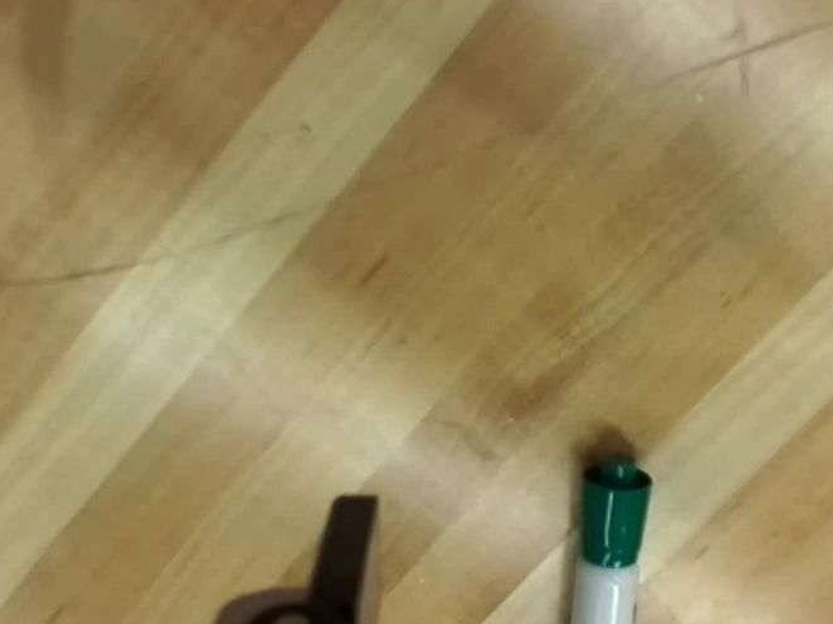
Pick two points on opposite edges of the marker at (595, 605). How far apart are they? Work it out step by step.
Actual size ≈ 1.8 cm
Edges: (571, 602), (635, 610)
Size in the image = sqrt((635 - 571)^2 + (610 - 602)^2) = 64 px
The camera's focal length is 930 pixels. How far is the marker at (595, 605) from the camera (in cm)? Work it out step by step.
Depth = focal length * actual size / size in the image = 930 * 1.8 / 64 = 26.2 cm
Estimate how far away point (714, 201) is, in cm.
23.1
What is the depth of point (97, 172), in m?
0.22
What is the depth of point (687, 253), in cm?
23.5
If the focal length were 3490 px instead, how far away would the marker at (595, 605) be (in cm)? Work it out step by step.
Depth = focal length * actual size / size in the image = 3490 * 1.8 / 64 = 98.2 cm
